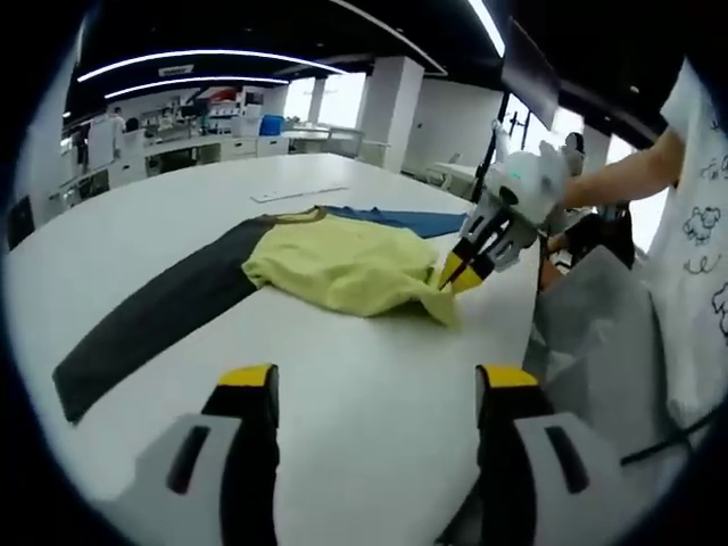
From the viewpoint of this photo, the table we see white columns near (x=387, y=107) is 384 centimeters away.
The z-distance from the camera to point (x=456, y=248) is 28 centimeters.
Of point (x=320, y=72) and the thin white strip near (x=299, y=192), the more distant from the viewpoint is point (x=320, y=72).
